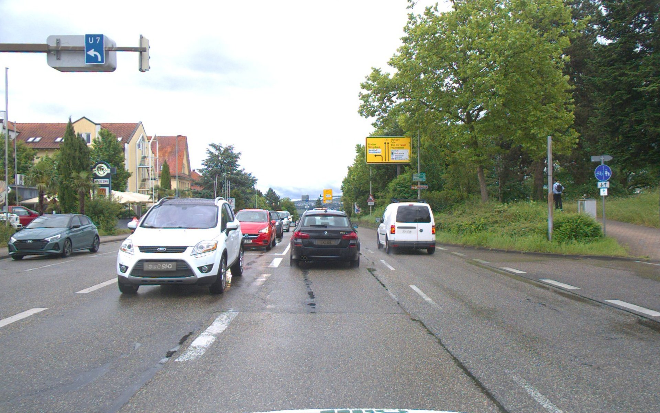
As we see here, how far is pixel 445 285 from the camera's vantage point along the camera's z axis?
11469 mm

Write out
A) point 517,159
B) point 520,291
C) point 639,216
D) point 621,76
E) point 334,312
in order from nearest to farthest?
point 334,312, point 520,291, point 639,216, point 621,76, point 517,159

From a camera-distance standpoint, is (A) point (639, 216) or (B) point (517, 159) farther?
(B) point (517, 159)

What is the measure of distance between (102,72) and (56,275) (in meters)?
5.41

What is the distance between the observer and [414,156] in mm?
38398

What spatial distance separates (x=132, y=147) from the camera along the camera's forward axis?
77405 mm

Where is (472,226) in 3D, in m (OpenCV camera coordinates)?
(6.18, 1.00, 25.06)

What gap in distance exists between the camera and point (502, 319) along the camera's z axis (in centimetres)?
772

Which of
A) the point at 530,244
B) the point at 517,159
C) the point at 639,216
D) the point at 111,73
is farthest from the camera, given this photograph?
the point at 517,159

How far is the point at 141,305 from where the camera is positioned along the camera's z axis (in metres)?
8.63

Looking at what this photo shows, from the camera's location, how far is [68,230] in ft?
62.2

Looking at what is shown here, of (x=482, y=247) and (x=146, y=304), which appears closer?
(x=146, y=304)

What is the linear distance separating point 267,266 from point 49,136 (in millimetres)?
75273

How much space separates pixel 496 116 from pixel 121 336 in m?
23.8

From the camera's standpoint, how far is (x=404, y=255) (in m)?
19.0

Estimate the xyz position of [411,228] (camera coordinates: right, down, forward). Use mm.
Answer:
(2615, 819, 19107)

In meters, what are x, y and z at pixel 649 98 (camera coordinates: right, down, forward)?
(18.57, -5.89, 32.83)

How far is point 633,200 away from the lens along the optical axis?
99.1 ft

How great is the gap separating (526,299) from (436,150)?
29540mm

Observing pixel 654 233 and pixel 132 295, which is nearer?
pixel 132 295

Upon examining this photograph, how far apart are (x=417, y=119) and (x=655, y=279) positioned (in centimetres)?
1844

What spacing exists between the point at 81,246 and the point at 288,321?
47.6ft

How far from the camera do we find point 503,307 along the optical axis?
868cm
